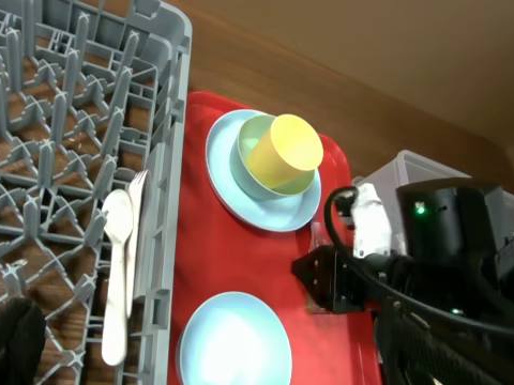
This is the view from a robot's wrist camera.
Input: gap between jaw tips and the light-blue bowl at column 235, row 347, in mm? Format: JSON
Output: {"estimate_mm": 296}
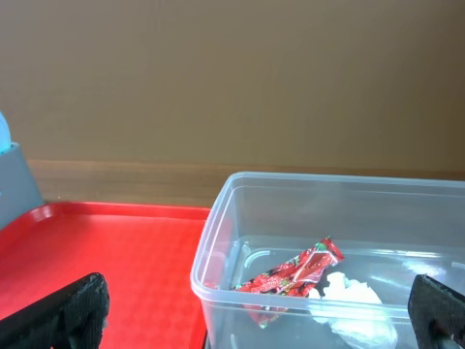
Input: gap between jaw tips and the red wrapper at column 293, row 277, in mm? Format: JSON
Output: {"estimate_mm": 243}
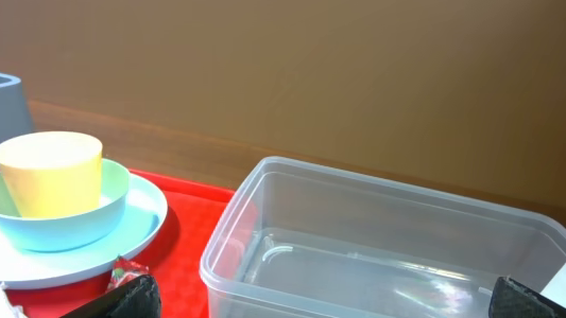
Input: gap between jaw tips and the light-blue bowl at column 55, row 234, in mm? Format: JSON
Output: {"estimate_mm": 317}
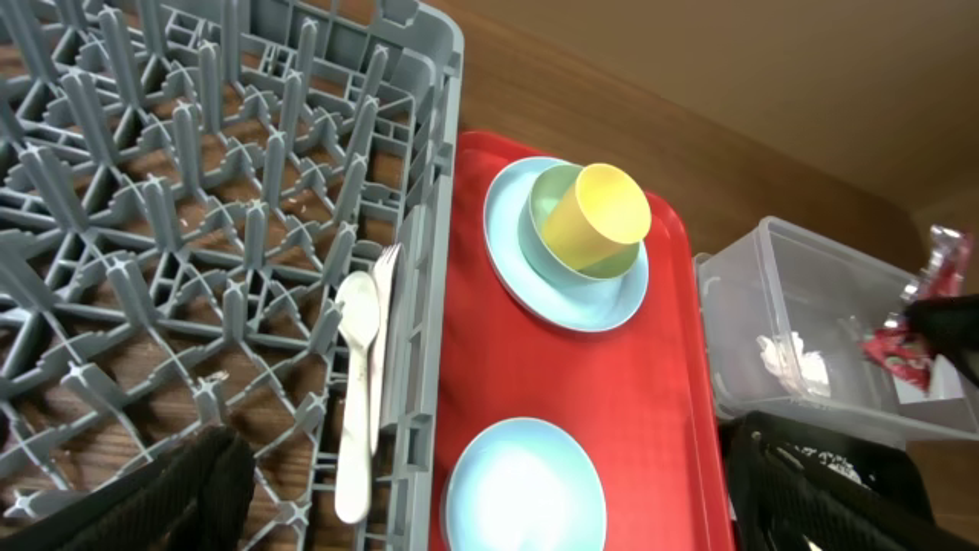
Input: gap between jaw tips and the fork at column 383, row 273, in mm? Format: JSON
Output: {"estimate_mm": 276}
